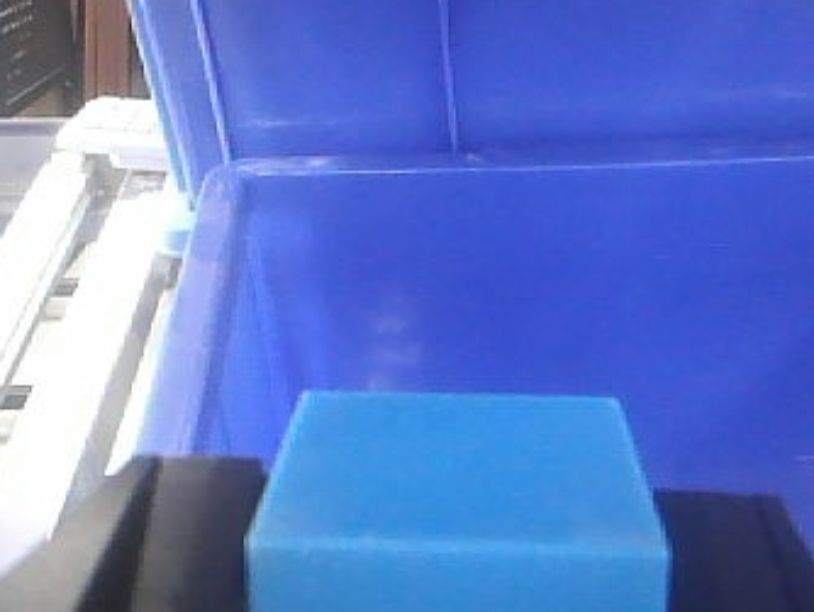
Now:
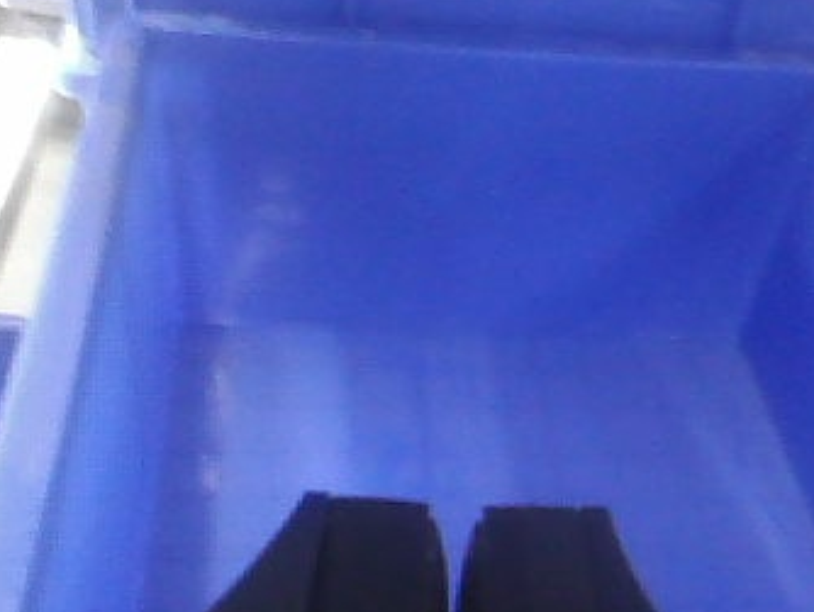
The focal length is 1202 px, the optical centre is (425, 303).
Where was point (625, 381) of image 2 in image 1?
[795, 514]
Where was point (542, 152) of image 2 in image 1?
[677, 267]
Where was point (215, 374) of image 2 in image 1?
hidden
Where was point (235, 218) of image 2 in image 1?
[350, 365]
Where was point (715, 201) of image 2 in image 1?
out of view
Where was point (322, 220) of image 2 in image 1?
[443, 360]
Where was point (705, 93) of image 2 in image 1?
out of view
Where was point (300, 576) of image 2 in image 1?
on the gripper
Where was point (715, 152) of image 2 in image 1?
out of view
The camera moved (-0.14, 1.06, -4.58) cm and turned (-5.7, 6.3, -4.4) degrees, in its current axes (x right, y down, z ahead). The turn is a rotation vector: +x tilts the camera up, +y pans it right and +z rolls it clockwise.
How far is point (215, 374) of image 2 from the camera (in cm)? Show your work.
Same point in image 1: hidden, so can't triangulate
Depth by eye ≈ 60.1 cm
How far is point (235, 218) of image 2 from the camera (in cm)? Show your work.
Same point in image 1: (350, 365)
Lens distortion: small
With the camera's turn undone = (350, 365) rotated by (5.7, -6.3, 4.4) degrees = (216, 234)
Shift in x = 216 - 235 = -19 px
Pixels from centre = 216 - 425 = -209 px
Depth = (focal length · move right - pixels from centre · move ahead) / shift = (1202 · (-0.14) - (-209) · (-4.58)) / (-19) = (-168.28 - 957.22) / (-19) = -1125.5 / (-19) = 59.2 cm
